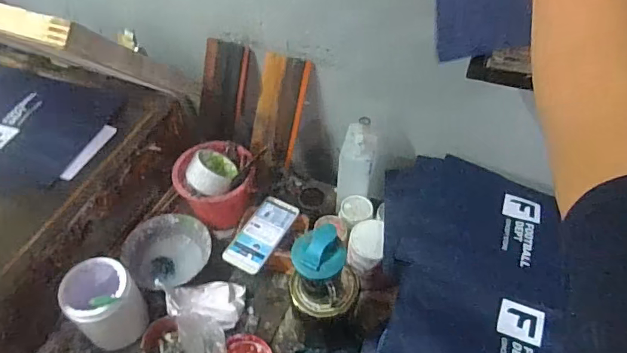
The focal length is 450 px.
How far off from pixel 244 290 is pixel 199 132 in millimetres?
388

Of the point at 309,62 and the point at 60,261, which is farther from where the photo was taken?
the point at 309,62

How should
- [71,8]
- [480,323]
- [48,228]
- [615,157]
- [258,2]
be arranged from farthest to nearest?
[71,8] → [258,2] → [48,228] → [480,323] → [615,157]

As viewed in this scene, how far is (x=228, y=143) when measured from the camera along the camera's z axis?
2.988 ft

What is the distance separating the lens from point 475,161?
2.843ft

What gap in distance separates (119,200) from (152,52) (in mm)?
376

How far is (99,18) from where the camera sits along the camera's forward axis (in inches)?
41.74

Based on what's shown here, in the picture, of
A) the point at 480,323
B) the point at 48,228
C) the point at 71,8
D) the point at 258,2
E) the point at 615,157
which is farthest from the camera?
the point at 71,8

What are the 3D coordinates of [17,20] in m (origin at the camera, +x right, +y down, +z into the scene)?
(-0.386, -0.203, 0.600)

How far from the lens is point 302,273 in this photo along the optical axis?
1.988 ft

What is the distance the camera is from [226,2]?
90.1cm

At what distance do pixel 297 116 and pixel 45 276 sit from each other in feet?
1.74

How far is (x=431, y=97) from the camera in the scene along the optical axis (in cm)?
85.3

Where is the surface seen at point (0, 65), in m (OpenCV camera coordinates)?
(-0.700, -0.248, 1.031)

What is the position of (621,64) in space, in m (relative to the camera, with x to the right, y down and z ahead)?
(0.177, -0.064, 0.259)

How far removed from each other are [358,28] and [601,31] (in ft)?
1.96

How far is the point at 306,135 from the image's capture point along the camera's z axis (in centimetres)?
103.5

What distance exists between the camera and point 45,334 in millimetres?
755

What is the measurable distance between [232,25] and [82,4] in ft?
1.30

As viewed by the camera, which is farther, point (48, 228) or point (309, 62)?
point (309, 62)

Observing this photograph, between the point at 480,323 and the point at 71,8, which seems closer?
the point at 480,323

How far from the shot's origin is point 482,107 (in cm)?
80.9

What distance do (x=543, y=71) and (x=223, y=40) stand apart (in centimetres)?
74.3
